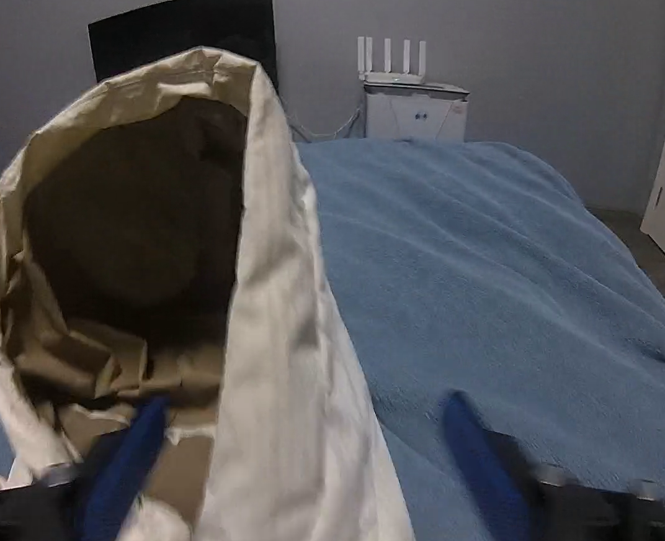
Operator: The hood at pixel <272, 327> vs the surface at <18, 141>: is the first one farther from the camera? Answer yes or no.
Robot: no
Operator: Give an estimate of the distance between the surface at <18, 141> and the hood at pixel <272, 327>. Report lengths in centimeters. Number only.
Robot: 215.3
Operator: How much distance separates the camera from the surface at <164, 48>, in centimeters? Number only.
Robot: 114.8
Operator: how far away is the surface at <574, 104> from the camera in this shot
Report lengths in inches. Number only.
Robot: 54.1
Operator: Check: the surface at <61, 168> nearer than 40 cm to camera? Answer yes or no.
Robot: yes
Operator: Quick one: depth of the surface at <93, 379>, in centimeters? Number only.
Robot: 21.7
